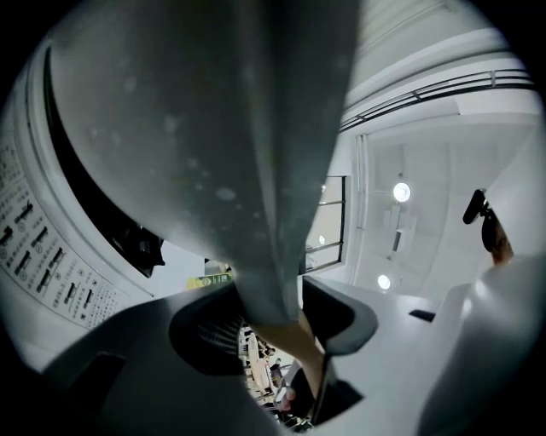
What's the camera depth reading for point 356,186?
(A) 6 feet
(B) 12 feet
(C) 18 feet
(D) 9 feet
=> B
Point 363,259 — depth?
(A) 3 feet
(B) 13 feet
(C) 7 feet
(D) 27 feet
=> B
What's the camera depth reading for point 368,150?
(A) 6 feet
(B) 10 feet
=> B
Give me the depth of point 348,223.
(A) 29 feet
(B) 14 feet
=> B
